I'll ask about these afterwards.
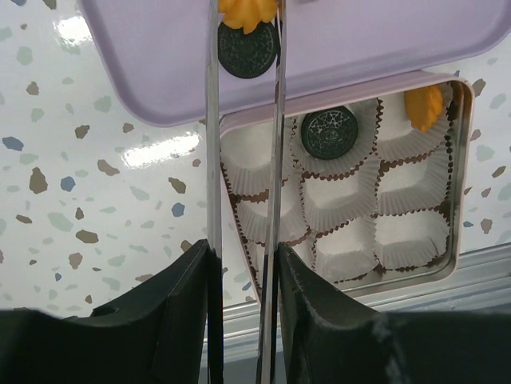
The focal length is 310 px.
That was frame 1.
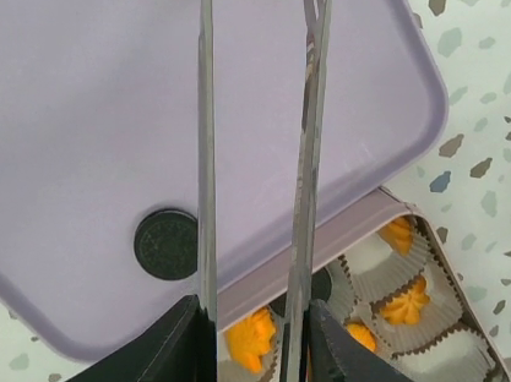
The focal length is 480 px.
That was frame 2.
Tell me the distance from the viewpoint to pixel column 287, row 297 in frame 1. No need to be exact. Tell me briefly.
Roughly 10 centimeters from the viewpoint.
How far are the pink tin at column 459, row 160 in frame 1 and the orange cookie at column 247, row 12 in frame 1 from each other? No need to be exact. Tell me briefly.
I get 19 centimeters.
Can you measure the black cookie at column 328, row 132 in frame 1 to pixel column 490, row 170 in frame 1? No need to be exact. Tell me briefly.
approx 18 centimeters
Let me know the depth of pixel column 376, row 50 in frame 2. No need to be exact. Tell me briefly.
Estimated at 30 centimeters.
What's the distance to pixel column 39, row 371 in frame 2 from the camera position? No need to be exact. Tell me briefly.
Depth: 33 centimeters.
